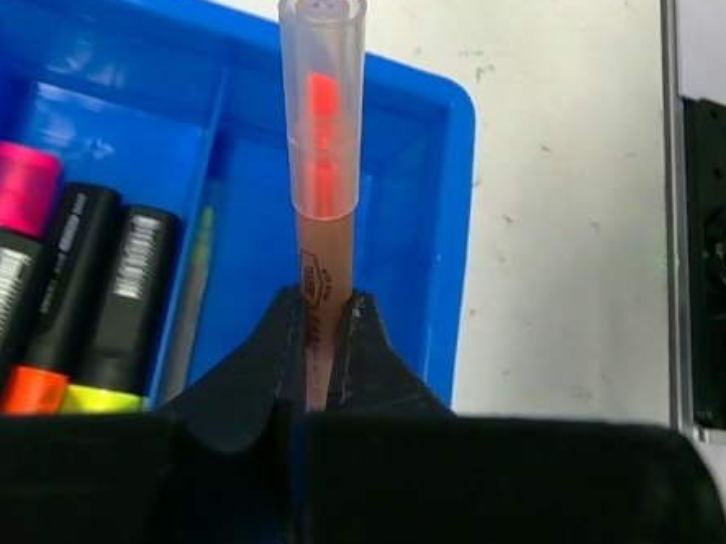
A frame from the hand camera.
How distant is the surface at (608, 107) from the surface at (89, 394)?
31.8 cm
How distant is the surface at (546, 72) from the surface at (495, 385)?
18.2 cm
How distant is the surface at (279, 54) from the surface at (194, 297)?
10.4 cm
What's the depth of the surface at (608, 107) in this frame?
37.8 cm
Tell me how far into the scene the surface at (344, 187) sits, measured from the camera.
11.3 cm
